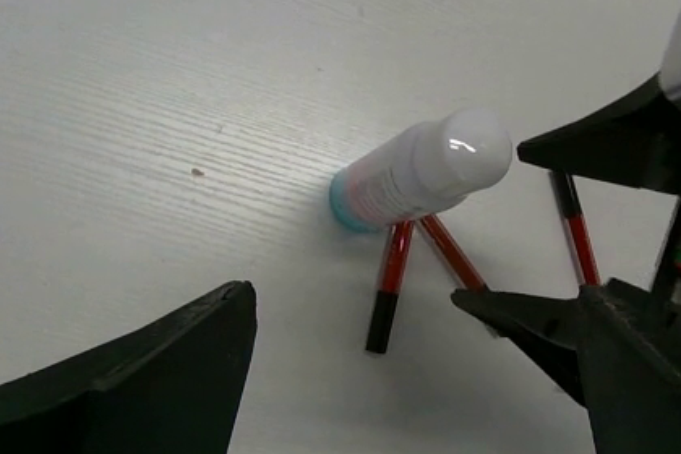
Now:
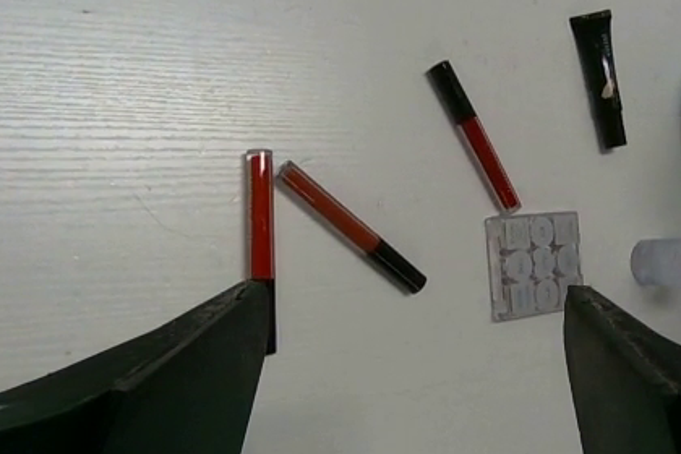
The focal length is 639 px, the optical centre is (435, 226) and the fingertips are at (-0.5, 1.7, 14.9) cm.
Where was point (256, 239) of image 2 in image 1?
[391, 261]
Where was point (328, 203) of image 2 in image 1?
[452, 248]
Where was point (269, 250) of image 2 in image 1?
[400, 272]
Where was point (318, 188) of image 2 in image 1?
[448, 235]
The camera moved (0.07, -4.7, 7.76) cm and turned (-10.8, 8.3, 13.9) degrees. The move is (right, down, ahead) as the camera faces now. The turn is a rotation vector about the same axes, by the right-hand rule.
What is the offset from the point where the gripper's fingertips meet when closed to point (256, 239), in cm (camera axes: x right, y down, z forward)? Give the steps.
Match in image 1: (391, 261)
Lens distortion: small
Without the rotation = (391, 261) rotated by (10.8, -8.3, -13.9) degrees = (292, 162)
Disparity in y = 162 - 239 = -77 px
Pixels from centre = 162 - 226 = -64 px
Depth = (focal length * move down - pixels from centre * move ahead) / disparity = (639 * (-4.7) - (-64) * 7.76) / (-77) = (-3003.3 - (-496.64)) / (-77) = -2506.66 / (-77) = 32.6 cm
Right of the camera = (x - centre x) * depth / focal length = (256 - 435) * 32.6 / 639 = -9.1 cm
Down from the camera = (y - centre y) * depth / focal length = (239 - 226) * 32.6 / 639 = 0.7 cm
From the fingertips = (right, down, depth) - fingertips = (-9.1, 0.7, 32.6) - (-0.5, 1.7, 14.9) = (-8.6, -1.0, 17.7) cm
Would the fingertips close on that exact spot? no
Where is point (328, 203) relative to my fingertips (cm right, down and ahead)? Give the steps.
Match in image 1: (452, 248)
Lens distortion: small
Without the rotation = (452, 248) rotated by (10.8, -8.3, -13.9) degrees = (349, 134)
Disparity in y = 134 - 203 = -69 px
Pixels from centre = 134 - 226 = -92 px
Depth = (focal length * move down - pixels from centre * move ahead) / disparity = (639 * (-4.7) - (-92) * 7.76) / (-69) = (-3003.3 - (-713.92)) / (-69) = -2289.38 / (-69) = 33.2 cm
Right of the camera = (x - centre x) * depth / focal length = (328 - 435) * 33.2 / 639 = -5.6 cm
Down from the camera = (y - centre y) * depth / focal length = (203 - 226) * 33.2 / 639 = -1.2 cm
From the fingertips = (right, down, depth) - fingertips = (-5.6, -1.2, 33.2) - (-0.5, 1.7, 14.9) = (-5.1, -2.9, 18.3) cm
Would the fingertips close on that exact spot? no
